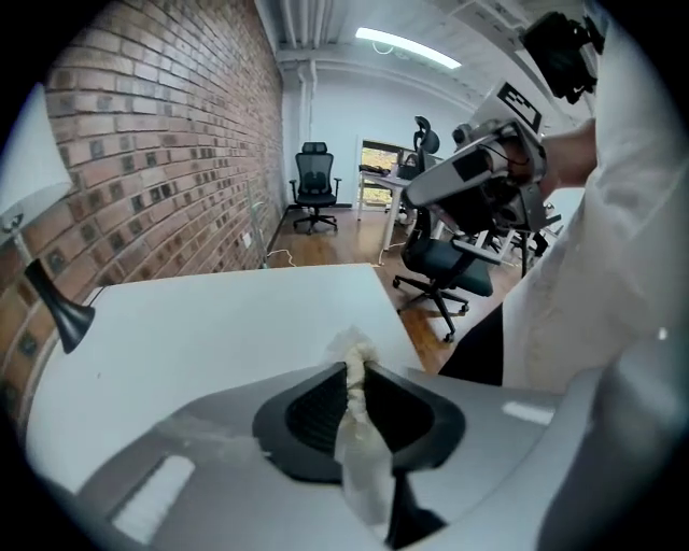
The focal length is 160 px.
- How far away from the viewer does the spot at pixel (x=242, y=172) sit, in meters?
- around 0.93 m
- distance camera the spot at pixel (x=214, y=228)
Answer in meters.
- around 0.66 m
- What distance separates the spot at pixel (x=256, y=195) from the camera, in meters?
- around 1.24 m
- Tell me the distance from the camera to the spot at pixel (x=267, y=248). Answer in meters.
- around 1.56 m
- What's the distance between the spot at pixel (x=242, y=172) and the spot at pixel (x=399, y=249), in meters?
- around 1.76 m
